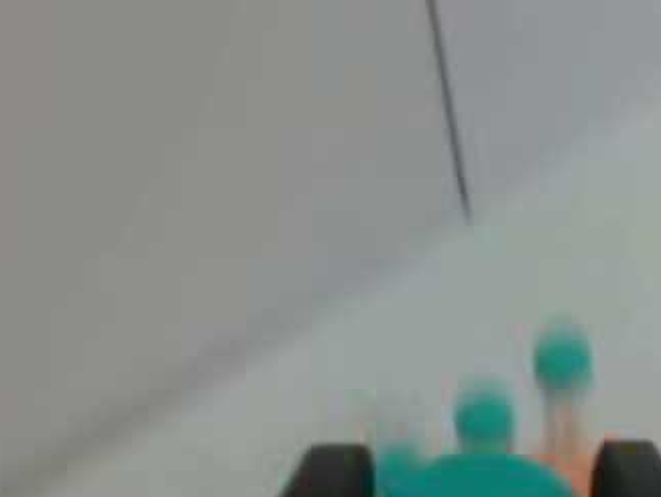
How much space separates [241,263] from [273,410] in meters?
0.087

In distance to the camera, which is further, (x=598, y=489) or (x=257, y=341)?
(x=257, y=341)

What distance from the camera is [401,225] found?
2.119 feet

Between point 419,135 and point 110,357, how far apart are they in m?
0.186

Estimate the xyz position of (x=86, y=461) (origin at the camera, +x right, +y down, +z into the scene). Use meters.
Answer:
(-0.115, 0.101, 0.605)

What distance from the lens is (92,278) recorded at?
0.554 metres

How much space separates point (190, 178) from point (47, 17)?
0.105 meters

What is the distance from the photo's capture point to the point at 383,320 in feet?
2.191

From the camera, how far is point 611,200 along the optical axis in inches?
27.90

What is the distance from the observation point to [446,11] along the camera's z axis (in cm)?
59.8

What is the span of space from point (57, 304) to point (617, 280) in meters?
0.290

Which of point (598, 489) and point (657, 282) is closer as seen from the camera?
point (598, 489)

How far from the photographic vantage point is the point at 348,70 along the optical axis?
58.0cm

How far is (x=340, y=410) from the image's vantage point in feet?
2.052

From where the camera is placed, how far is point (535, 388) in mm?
604

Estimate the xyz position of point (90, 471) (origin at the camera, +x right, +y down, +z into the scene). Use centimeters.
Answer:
(-11.4, 10.7, 61.0)

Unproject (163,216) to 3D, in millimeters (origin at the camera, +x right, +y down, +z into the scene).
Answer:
(-74, -14, 560)

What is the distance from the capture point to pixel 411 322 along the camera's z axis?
66.3 cm

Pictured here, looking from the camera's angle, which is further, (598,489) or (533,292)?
(533,292)

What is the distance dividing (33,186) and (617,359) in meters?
0.289

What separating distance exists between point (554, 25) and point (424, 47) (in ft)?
0.307
